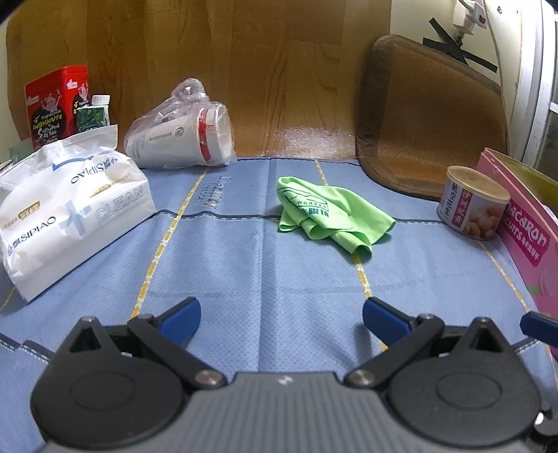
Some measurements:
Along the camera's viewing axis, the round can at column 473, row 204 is 0.214 m out.
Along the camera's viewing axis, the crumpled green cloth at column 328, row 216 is 0.214 m out.
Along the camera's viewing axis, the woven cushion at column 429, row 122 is 0.379 m out.
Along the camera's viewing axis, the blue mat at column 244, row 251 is 0.197 m out.
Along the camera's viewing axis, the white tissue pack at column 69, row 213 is 0.152 m out.
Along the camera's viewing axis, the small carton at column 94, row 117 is 0.250 m out.
